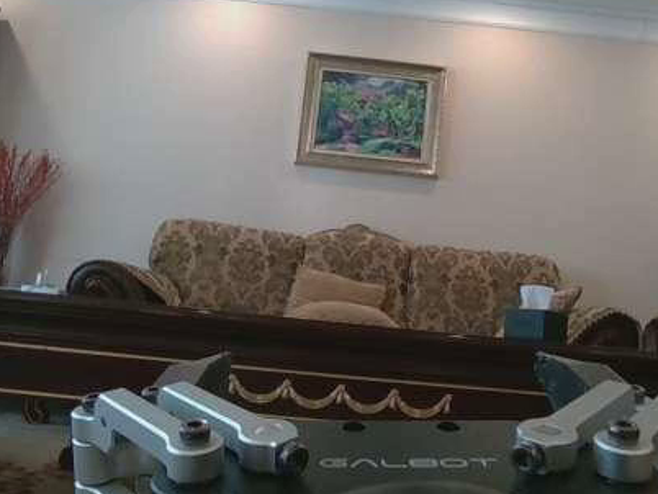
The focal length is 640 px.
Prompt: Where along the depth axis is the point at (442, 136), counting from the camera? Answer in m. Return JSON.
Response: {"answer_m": 3.58}

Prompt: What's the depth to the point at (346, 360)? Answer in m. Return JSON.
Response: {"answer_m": 1.31}

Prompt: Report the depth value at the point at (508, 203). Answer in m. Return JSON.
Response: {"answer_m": 3.52}

